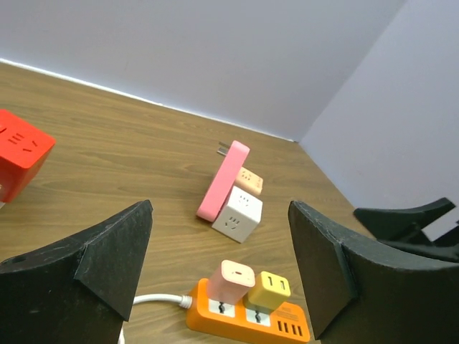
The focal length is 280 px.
> how much left or right till im lined up with the white cube socket at [239, 216]
Measure in millimetres.
Right by 19 millimetres.
> How far off are the gripper fingertips from the orange plastic power strip at [289, 329] in millimetres?
276 millimetres.
> How far ahead along the tool axis is the white cube socket at [239, 216] from the TCP in millimetres?
144 millimetres.
> How far left or right of the fingertips is the small yellow cube-shaped plug at [270, 292] in millimetres?
Right by 50 millimetres.
> Find the depth of the small yellow cube-shaped plug at [270, 292]. Measure in millimetres.
321 millimetres.
